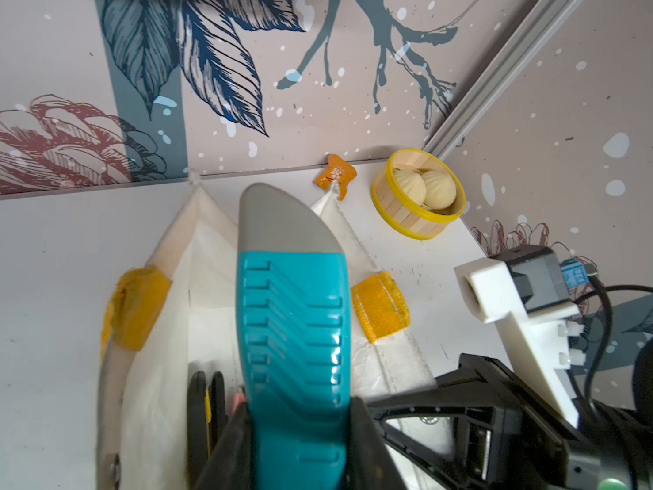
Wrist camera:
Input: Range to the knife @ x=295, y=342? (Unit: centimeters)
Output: 8.0 cm
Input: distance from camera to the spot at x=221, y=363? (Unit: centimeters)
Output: 35.0 cm
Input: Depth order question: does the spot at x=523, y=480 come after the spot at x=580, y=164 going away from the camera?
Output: No
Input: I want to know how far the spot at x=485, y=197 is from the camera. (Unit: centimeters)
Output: 69.0 cm
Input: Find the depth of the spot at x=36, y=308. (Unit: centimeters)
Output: 30.0 cm
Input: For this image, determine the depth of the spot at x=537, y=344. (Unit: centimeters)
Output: 17.3 cm
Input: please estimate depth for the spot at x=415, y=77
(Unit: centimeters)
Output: 57.7 cm
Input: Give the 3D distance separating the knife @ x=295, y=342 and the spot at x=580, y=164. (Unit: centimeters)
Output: 65.7 cm
